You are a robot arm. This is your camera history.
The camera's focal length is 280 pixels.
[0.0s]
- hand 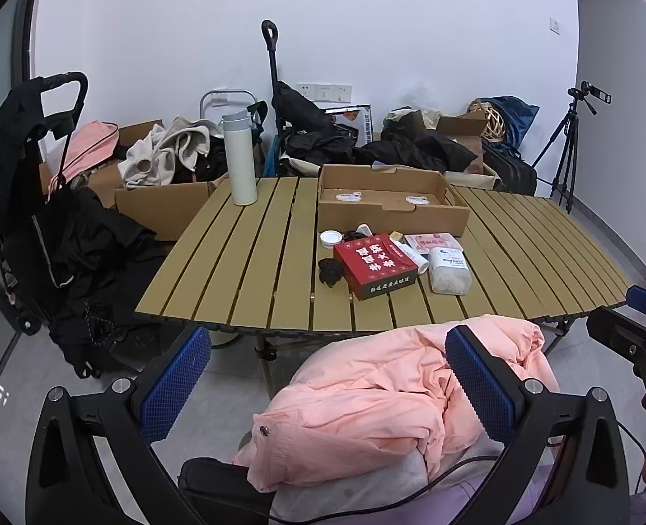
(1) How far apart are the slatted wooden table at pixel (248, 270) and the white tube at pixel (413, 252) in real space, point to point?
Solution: Approx. 28.0 centimetres
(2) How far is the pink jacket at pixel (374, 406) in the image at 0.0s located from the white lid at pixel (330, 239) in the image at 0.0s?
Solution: Approx. 31.4 centimetres
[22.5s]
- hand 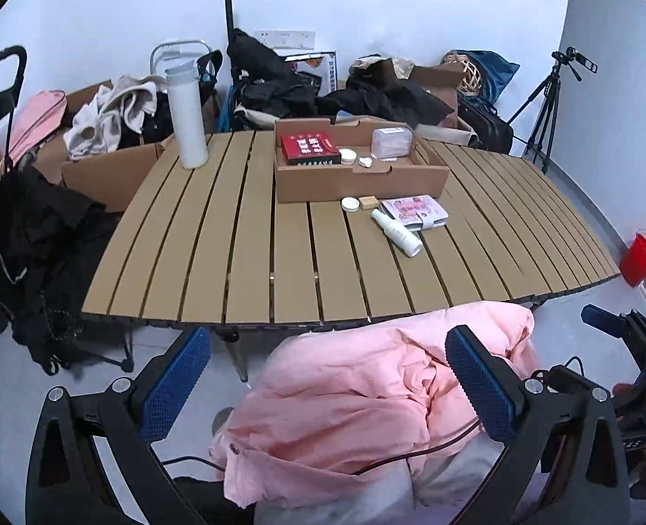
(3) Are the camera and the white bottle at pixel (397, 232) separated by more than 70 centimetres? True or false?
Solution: False
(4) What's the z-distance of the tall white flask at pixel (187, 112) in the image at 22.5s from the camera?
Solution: Approx. 42.0 centimetres
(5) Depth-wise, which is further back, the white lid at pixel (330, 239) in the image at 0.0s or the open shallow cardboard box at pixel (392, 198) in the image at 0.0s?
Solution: The open shallow cardboard box
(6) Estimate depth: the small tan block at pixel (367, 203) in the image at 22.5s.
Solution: Approx. 45.3 centimetres
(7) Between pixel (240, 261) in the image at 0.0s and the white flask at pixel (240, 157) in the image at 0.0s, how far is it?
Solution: Approx. 24.5 centimetres
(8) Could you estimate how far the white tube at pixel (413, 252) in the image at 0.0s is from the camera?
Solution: Approx. 45.6 centimetres
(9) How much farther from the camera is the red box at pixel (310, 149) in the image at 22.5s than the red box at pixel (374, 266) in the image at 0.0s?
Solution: 9.1 centimetres
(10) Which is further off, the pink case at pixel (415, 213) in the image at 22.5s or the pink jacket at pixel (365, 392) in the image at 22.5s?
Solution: The pink case
